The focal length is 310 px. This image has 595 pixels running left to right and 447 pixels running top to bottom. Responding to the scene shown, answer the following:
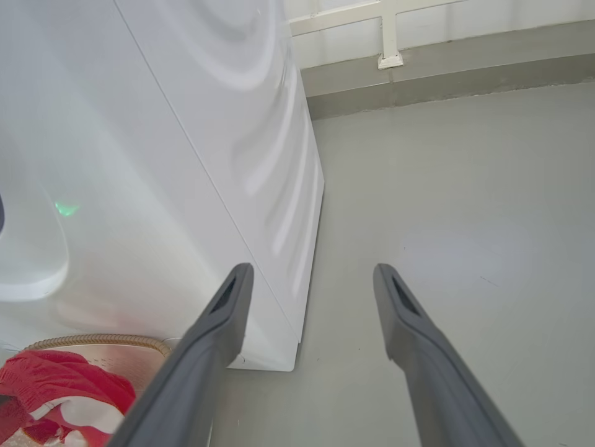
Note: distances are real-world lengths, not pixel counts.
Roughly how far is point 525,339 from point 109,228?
1.683 ft

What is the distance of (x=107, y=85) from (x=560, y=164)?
0.797 metres

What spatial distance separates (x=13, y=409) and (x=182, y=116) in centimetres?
36.6

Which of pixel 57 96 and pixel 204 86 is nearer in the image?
pixel 57 96

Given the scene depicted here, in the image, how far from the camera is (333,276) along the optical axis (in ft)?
1.825

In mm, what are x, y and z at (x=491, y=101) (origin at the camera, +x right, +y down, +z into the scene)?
(540, -340, 857)

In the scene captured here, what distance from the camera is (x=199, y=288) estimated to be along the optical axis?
0.273 meters

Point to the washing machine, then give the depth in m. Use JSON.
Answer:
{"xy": [155, 156], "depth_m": 0.188}

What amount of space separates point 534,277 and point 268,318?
42.8 cm

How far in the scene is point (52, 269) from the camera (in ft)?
1.045

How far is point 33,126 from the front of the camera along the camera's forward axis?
0.562 ft

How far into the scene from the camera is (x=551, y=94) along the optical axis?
811 millimetres

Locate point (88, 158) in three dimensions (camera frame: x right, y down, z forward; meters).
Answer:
(-0.122, -0.038, 0.181)

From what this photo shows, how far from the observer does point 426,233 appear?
57.7 centimetres

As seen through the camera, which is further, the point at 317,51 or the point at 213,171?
the point at 317,51

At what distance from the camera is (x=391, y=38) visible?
0.964 m

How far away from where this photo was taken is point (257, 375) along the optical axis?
17.94 inches

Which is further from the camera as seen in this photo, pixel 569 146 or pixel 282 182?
pixel 569 146
